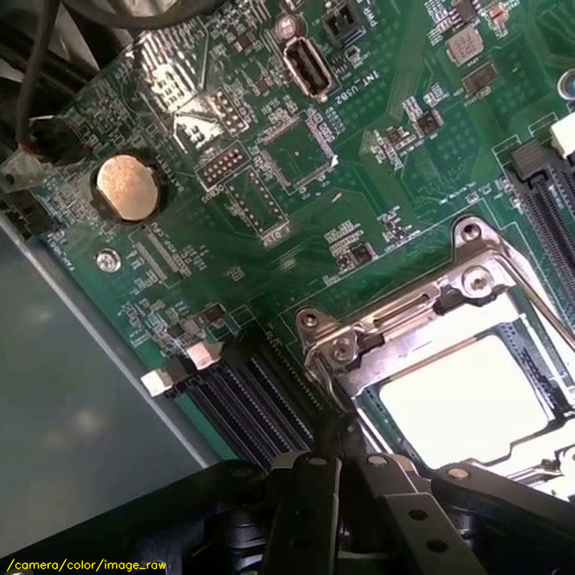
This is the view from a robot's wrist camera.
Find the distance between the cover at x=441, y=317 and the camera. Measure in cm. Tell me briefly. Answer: Approximately 13.9 cm.
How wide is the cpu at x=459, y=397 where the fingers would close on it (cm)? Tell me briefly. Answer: Around 4.2 cm across.
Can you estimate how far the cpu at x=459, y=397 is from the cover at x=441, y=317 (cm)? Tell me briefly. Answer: About 2.8 cm, straight-line.
